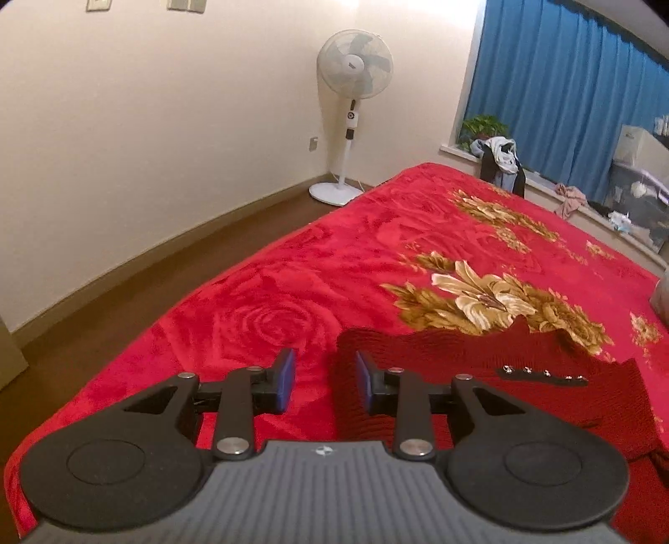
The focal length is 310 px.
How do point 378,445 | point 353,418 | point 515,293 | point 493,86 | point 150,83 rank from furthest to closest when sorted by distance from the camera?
1. point 493,86
2. point 150,83
3. point 515,293
4. point 353,418
5. point 378,445

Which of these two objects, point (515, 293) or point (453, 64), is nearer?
point (515, 293)

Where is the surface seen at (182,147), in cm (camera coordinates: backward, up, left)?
(-104.4, 51.7, 56.5)

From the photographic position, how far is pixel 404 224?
0.662m

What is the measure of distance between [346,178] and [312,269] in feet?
5.792

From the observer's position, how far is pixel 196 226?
51.77 inches

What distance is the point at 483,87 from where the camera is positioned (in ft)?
6.231

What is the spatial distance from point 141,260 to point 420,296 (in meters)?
1.104

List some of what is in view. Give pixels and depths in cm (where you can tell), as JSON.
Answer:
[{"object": "dark red knit sweater", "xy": [481, 377]}, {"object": "red floral blanket", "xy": [293, 285], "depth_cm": 41.6}, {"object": "white pedestal fan", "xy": [353, 109], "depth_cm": 167.8}]

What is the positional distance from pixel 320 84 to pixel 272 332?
1.771 metres

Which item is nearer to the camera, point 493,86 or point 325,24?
point 325,24

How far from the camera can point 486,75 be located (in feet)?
6.028

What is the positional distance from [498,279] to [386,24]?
73.65 inches

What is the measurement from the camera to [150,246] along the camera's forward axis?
1118 mm

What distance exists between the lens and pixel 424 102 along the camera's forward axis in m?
1.643

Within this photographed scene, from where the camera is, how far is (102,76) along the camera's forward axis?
60.5 cm

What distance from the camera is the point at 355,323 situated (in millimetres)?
374

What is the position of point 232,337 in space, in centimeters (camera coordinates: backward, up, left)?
(-32.4, -6.1, 10.3)
